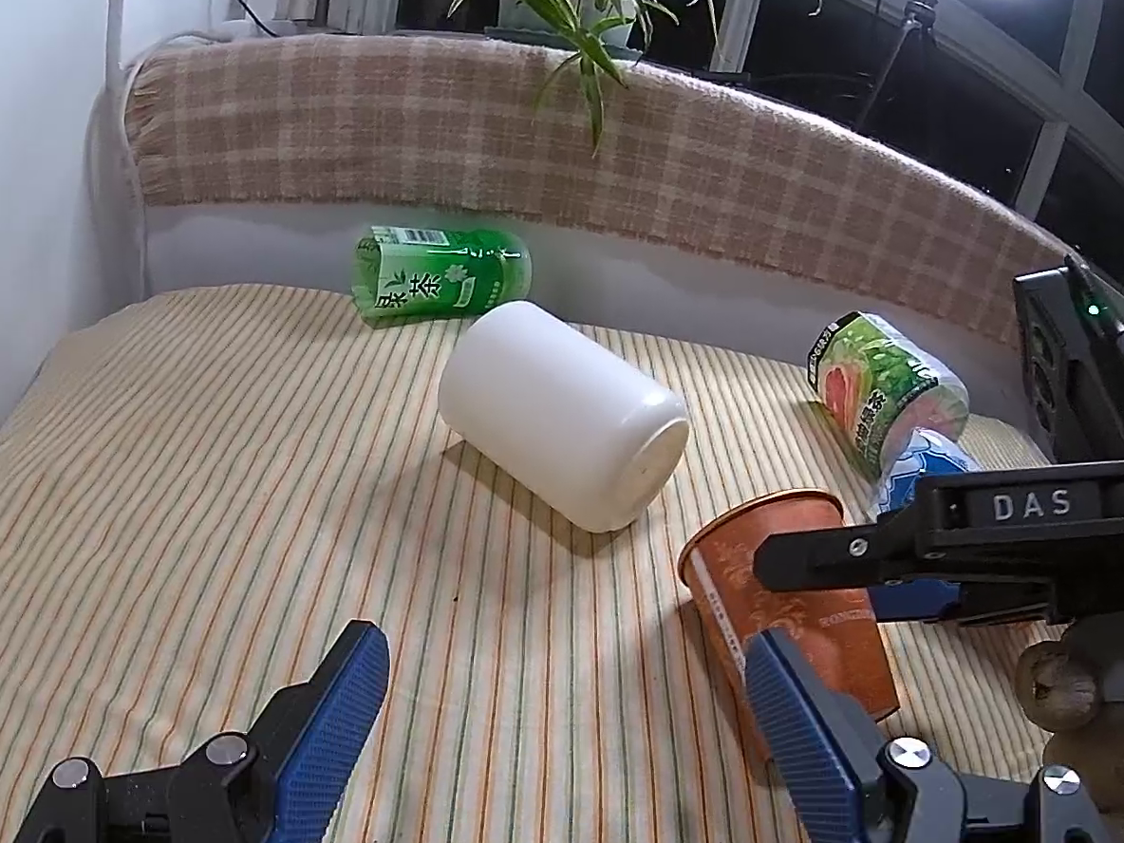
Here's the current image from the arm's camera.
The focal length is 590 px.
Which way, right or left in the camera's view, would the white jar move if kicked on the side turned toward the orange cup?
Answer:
Left.
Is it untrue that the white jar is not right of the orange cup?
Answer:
No.
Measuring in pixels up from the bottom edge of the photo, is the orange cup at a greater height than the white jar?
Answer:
No.
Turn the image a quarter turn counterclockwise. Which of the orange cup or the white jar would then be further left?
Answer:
The white jar.
